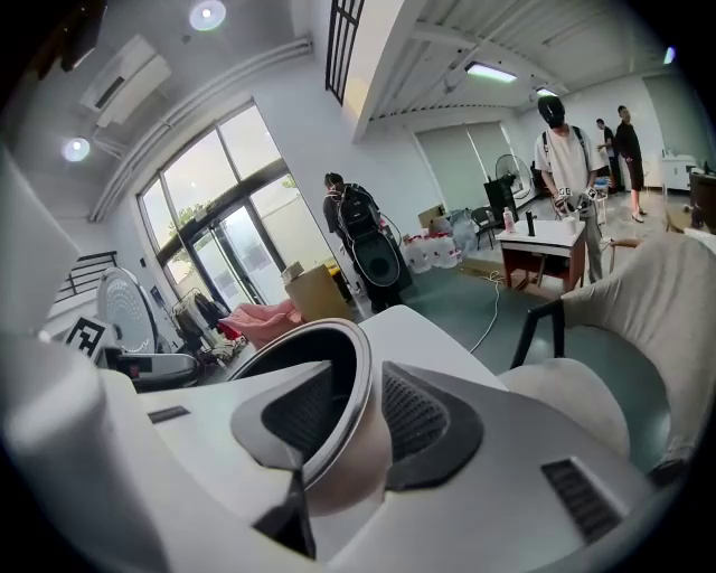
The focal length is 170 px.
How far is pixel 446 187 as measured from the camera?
9.255ft

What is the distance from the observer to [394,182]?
264.7 cm

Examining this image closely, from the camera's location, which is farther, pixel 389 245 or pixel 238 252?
pixel 238 252

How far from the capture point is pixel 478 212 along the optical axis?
2.615 metres

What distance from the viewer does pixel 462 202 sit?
2938mm

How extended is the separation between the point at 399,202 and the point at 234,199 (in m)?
2.959

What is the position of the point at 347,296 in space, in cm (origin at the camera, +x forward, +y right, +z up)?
(275.2, -18.8, -27.0)

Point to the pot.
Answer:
[326,393]

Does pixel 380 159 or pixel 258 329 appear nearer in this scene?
pixel 258 329

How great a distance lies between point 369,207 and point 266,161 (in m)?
2.546

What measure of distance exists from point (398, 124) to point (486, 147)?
230.4cm

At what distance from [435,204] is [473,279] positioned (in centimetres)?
187.6

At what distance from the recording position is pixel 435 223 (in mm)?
2727

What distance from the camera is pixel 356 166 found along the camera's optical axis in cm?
249.3

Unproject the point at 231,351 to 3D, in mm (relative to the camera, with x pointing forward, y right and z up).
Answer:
(2543, -2360, -1339)

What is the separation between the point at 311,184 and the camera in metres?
2.478

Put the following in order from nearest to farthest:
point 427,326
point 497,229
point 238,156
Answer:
point 427,326 < point 238,156 < point 497,229

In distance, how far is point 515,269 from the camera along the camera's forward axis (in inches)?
43.95
